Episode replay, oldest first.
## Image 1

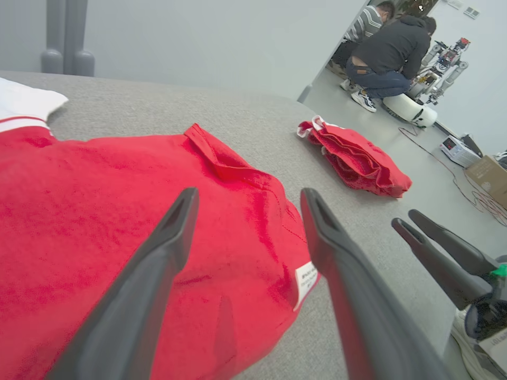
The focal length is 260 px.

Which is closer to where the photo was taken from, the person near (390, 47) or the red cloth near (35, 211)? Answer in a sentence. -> Of the person near (390, 47) and the red cloth near (35, 211), the camera is closer to the red cloth.
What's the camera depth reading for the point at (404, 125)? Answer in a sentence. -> The point at (404, 125) lies at roughly 261.4 centimetres from the camera.
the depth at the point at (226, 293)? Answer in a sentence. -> The camera is separated from the point at (226, 293) by 15.6 centimetres.
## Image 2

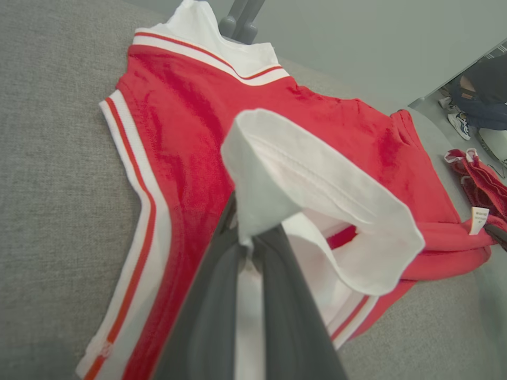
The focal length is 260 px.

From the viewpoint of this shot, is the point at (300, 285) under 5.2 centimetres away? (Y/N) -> N
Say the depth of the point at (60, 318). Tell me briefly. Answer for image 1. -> The point at (60, 318) is at a depth of 10.3 centimetres.
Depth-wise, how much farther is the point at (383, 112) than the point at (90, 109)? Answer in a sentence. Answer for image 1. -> Seen from the camera, the point at (383, 112) lies further off than the point at (90, 109) by about 231.4 centimetres.
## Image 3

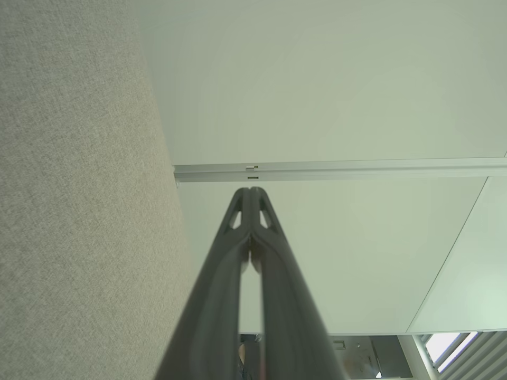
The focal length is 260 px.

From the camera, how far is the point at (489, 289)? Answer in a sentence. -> The photo places the point at (489, 289) at a depth of 111.8 centimetres.
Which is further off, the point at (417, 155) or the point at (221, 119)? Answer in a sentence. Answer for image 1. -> For the point at (417, 155) versus the point at (221, 119), the deeper object is the point at (417, 155).
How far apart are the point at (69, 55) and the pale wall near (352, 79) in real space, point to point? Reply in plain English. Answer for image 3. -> Straight-line distance, the point at (69, 55) to the pale wall near (352, 79): 61.7 centimetres.
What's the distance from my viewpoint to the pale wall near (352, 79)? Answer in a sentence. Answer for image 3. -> The pale wall near (352, 79) appears at a camera distance of 63.1 centimetres.
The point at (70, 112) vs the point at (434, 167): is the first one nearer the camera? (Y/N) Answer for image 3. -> Y
